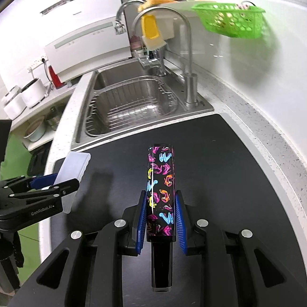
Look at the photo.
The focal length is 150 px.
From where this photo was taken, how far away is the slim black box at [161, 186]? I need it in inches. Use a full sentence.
The z-distance from the camera to the slim black box at [161, 186] is 4 in.
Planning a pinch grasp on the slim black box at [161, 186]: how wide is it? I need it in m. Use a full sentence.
In reality, the slim black box at [161, 186] is 0.02 m wide.
